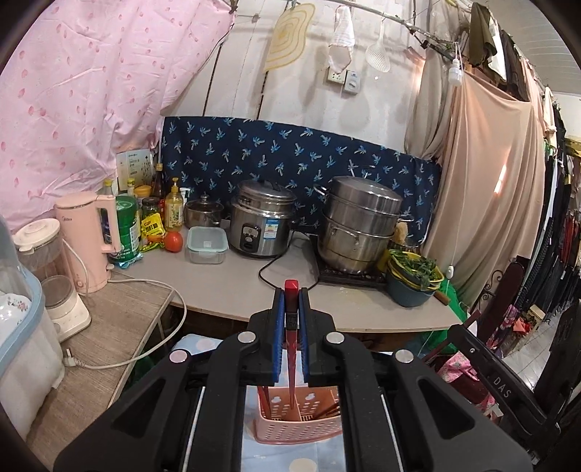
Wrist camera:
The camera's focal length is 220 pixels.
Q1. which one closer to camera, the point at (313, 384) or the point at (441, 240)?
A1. point at (313, 384)

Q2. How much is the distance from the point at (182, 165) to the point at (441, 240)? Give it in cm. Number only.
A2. 139.4

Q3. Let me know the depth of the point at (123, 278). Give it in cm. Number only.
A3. 50.7

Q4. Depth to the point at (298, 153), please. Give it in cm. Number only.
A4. 96.9

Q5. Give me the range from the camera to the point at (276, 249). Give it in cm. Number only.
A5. 86.4

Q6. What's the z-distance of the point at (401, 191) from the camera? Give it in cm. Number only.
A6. 103.6

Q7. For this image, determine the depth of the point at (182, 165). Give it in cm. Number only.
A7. 99.2

